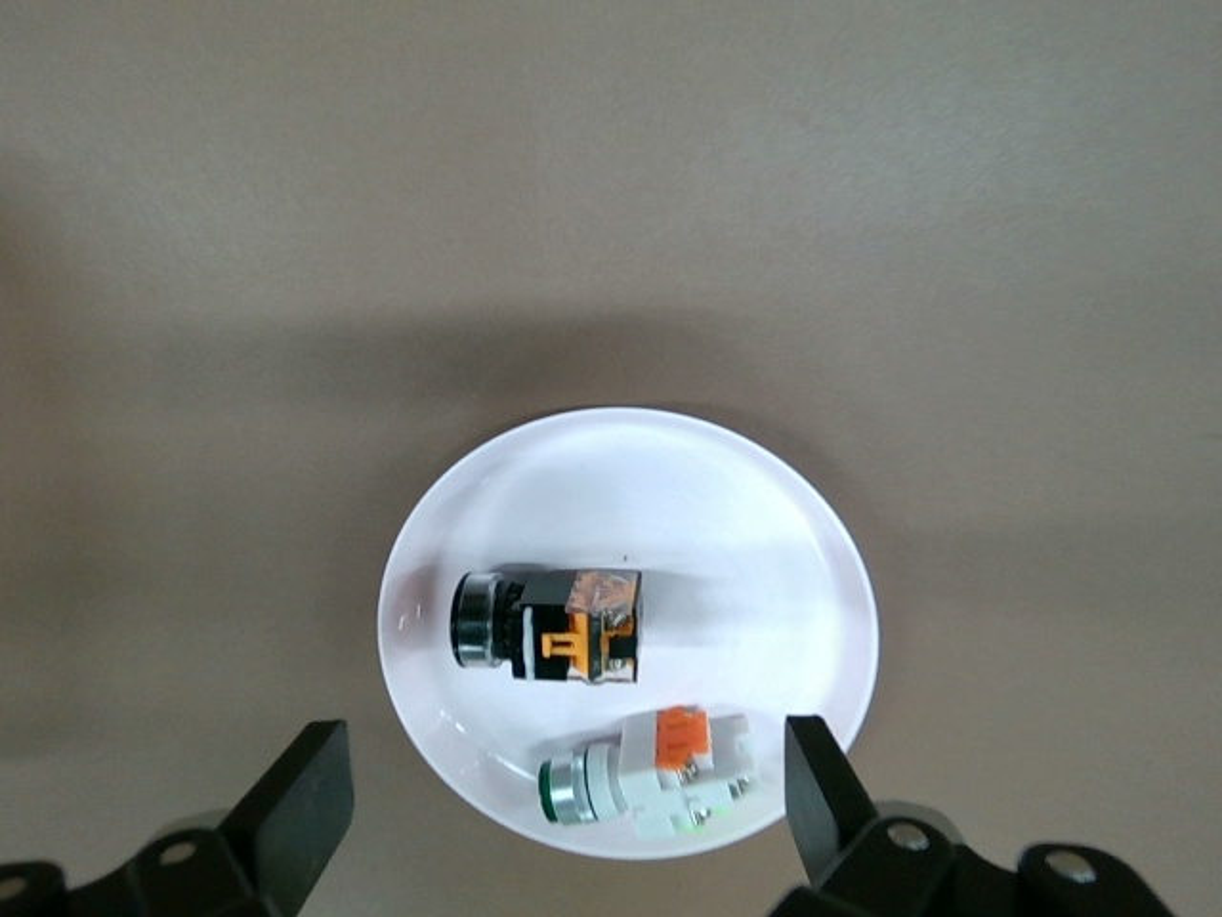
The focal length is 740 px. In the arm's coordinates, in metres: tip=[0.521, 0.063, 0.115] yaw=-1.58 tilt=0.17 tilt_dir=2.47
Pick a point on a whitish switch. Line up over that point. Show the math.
Whitish switch: at (640, 776)
Going straight down, the gripper lands at: (615, 542)
Offset right in the picture ≈ 0.011 m
Offset up in the picture ≈ -0.079 m
Picture right, in the arm's axes = (cos(yaw), sin(yaw)) = (cos(-1.58), sin(-1.58)) = (-0.009, -1.000)
Picture up, in the arm's axes = (-sin(yaw), cos(yaw)) = (1.000, -0.009)
Move = offset right × picture right + offset up × picture up = 0.011 × (-0.009, -1.000) + (-0.079) × (1.000, -0.009) = (-0.079, -0.010) m
New position = tip + move = (0.521, 0.063) + (-0.079, -0.010) = (0.442, 0.053) m
Length of the move = √((-0.079)² + (-0.010)²) = 0.080 m
Lined up before the move (within 0.02 m)? 0.080 ≥ 0.02, so no
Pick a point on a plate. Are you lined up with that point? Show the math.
Plate: at (764, 516)
Going straight down, the gripper lands at: (615, 542)
Offset right in the picture ≈ 0.054 m
Offset up in the picture ≈ 0.011 m
Picture right, in the arm's axes = (cos(yaw), sin(yaw)) = (cos(-1.58), sin(-1.58)) = (-0.009, -1.000)
Picture up, in the arm's axes = (-sin(yaw), cos(yaw)) = (1.000, -0.009)
Move = offset right × picture right + offset up × picture up = 0.054 × (-0.009, -1.000) + 0.011 × (1.000, -0.009) = (0.011, -0.054) m
New position = tip + move = (0.521, 0.063) + (0.011, -0.054) = (0.532, 0.009) m
Length of the move = √(0.011² + (-0.054)²) = 0.055 m
Lined up (within 0.02 m)? 0.055 ≥ 0.02, so no
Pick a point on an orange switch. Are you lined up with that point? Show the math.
Orange switch: at (554, 621)
Going straight down, the gripper lands at: (615, 542)
Offset right in the picture ≈ -0.019 m
Offset up in the picture ≈ -0.017 m
Picture right, in the arm's axes = (cos(yaw), sin(yaw)) = (cos(-1.58), sin(-1.58)) = (-0.009, -1.000)
Picture up, in the arm's axes = (-sin(yaw), cos(yaw)) = (1.000, -0.009)
Move = offset right × picture right + offset up × picture up = -0.019 × (-0.009, -1.000) + (-0.017) × (1.000, -0.009) = (-0.017, 0.019) m
New position = tip + move = (0.521, 0.063) + (-0.017, 0.019) = (0.504, 0.082) m
Length of the move = √((-0.017)² + 0.019²) = 0.025 m
Lined up (within 0.02 m)? 0.025 ≥ 0.02, so no
